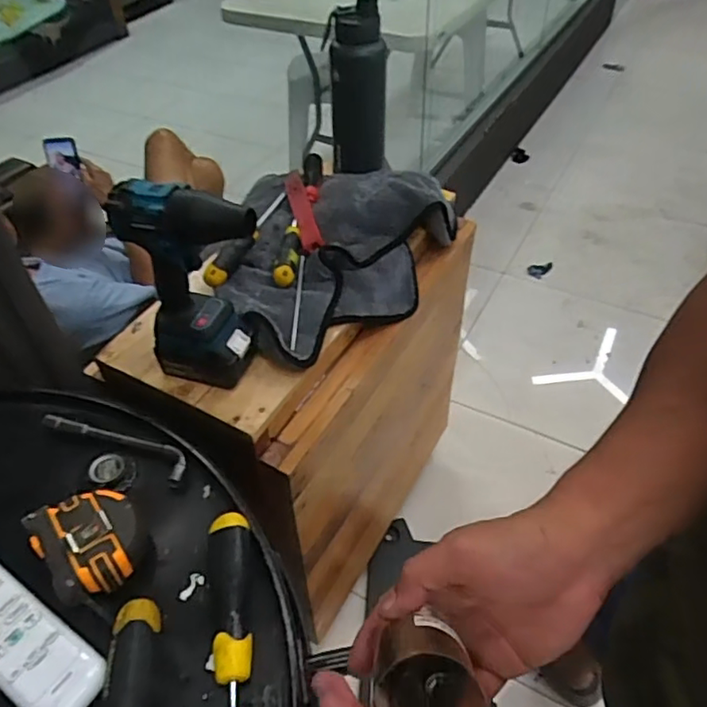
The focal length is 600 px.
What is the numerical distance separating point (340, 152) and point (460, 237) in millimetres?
254

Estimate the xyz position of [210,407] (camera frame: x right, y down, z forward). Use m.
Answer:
(-0.174, 0.067, 0.729)

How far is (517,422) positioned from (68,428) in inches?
51.41

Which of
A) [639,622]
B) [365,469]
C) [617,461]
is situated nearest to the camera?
[617,461]

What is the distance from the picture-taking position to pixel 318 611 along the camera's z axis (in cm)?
109.8

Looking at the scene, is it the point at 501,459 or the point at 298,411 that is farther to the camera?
the point at 501,459

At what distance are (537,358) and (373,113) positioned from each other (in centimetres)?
101.9

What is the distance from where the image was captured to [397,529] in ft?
4.567

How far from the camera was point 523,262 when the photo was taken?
6.759 feet

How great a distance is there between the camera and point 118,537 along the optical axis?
0.430m

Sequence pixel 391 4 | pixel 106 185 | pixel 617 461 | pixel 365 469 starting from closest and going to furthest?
pixel 617 461, pixel 365 469, pixel 106 185, pixel 391 4

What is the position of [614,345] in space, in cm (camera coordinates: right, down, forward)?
(74.8, -2.4, 170.7)

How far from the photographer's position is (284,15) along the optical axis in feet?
6.006

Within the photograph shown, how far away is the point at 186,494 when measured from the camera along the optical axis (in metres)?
0.497

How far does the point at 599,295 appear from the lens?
2.009 meters

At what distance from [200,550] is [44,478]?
0.160 metres

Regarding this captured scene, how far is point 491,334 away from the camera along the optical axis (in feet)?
6.102

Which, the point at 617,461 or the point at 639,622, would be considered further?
the point at 639,622

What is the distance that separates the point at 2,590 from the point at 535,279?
1.879 meters

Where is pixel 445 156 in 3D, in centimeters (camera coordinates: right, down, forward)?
(31.5, -67.8, 204.6)

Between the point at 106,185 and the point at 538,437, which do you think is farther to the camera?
the point at 538,437

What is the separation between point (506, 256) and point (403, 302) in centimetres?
126.3

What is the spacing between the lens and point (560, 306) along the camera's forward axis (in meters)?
1.916
